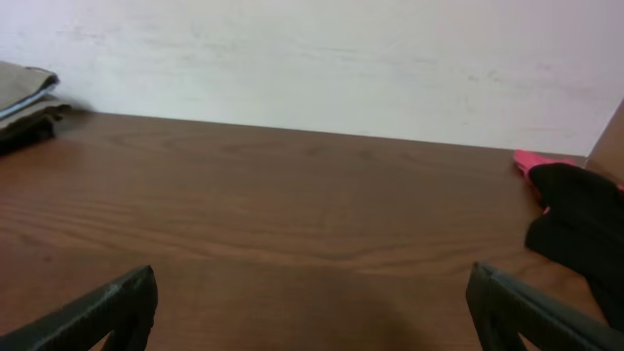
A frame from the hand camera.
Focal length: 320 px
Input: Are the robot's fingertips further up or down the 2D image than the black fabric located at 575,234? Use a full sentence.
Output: In the 2D image, the robot's fingertips appear further down.
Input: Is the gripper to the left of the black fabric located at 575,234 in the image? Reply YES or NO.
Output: YES
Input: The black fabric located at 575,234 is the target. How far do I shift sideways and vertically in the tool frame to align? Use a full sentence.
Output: Move the gripper 0.327 meters to the right and 0.157 meters down.
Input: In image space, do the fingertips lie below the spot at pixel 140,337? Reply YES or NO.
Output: NO.
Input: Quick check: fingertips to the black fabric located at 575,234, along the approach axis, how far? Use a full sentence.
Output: In the gripper's forward direction, the gap from the tips to the black fabric located at 575,234 measures 0.251 meters.
